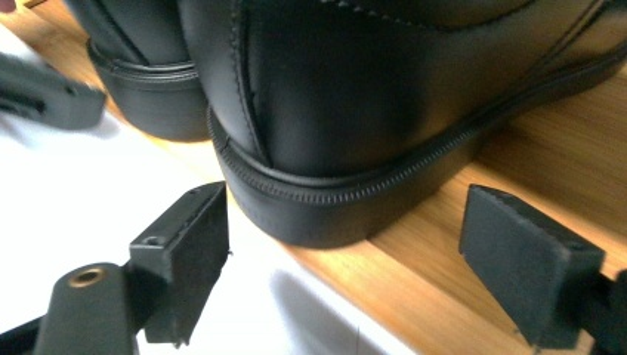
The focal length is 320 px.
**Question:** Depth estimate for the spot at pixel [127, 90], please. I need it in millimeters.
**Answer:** 139 mm

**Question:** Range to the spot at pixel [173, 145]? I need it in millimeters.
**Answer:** 159 mm

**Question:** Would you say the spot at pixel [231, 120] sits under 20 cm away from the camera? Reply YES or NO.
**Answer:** YES

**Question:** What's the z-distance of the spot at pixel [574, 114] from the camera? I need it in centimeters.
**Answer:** 14.3 cm

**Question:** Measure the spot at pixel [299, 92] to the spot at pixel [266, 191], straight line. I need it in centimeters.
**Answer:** 3.7 cm

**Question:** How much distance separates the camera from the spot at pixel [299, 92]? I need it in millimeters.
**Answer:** 75 mm

